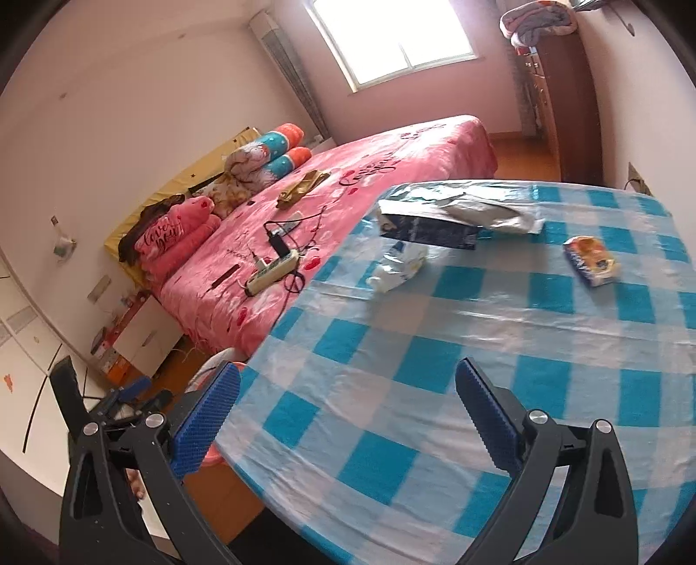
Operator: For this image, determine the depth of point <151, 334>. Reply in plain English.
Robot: Roughly 1511 millimetres from the viewpoint.
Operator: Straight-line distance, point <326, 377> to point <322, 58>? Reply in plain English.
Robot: Estimated: 3296 millimetres.
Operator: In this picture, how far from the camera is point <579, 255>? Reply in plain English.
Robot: It's 227 millimetres away.
